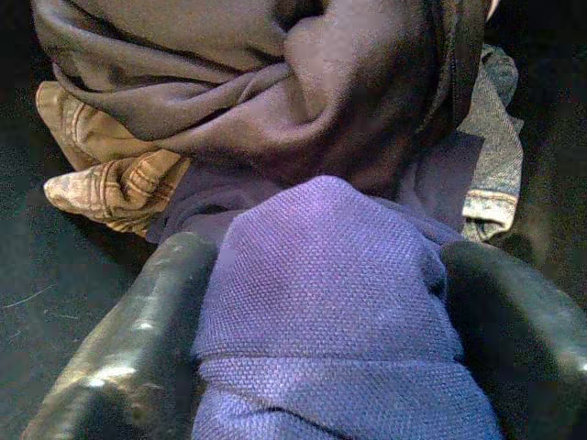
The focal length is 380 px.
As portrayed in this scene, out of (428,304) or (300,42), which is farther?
(300,42)

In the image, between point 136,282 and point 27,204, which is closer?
point 136,282

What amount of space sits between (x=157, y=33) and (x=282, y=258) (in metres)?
0.098

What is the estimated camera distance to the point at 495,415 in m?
0.065

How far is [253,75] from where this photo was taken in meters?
0.125

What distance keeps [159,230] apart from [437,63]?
162 millimetres

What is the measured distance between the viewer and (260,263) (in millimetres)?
71

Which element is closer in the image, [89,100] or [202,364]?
[202,364]

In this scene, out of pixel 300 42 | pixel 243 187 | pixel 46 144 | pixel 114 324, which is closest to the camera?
pixel 114 324

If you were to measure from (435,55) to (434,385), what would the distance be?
109mm

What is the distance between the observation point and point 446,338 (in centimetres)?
7.0

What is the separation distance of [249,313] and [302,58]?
0.080 metres

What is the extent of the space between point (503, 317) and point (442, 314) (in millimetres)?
11

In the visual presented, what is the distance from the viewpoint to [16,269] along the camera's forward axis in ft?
0.568

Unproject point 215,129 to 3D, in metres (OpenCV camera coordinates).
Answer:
(-0.028, -0.031, 0.130)

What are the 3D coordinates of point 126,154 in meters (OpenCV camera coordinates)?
(-0.097, -0.036, 0.212)

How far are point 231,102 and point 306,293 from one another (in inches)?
3.36

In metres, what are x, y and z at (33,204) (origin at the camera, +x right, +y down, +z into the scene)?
(-0.145, -0.008, 0.206)

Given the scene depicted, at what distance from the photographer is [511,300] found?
68mm

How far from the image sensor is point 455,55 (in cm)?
12.7

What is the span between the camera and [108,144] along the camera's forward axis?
208mm

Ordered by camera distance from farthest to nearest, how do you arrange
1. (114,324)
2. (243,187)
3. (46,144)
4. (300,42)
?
(46,144)
(243,187)
(300,42)
(114,324)

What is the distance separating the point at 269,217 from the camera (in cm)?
7.6
